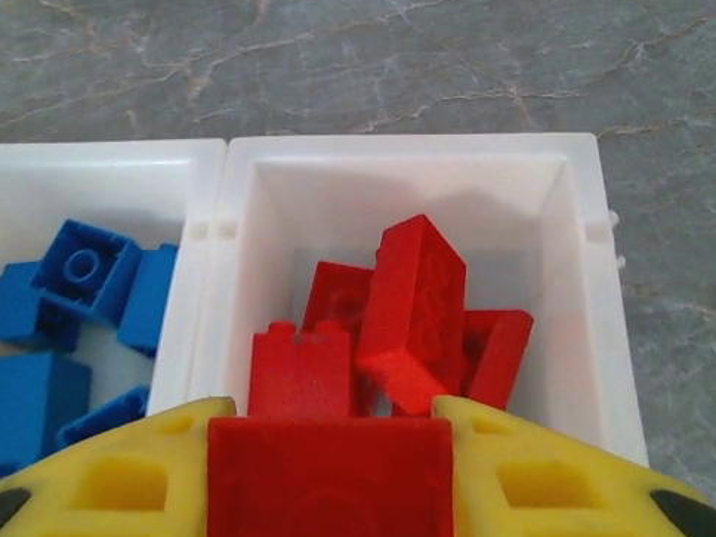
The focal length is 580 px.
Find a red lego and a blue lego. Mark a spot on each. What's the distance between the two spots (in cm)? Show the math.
Red lego: at (335, 494), depth ≈ 6.5 cm
Blue lego: at (85, 274), depth ≈ 22.9 cm
Gap across the image ≈ 10.0 cm
Depth gap = 22.9 − 6.5 = 16.4 cm
Straight-line distance = √(gap across the image² + depth gap²) = √(10.0² + 16.4²) = 19.2 cm
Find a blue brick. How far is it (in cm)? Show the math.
Pixel: (141, 326)
Edge pixels: (135, 347), (161, 246)
Apparent span = √((161 − 135)² + (347 − 246)²) = 104 px
True span ≈ 4.1 cm
Depth = focal length × true span ÷ apparent span = 580 × 4.1 ÷ 104 = 22.9 cm
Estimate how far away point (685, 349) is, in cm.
22.4
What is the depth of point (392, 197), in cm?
20.6
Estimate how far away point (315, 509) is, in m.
0.07
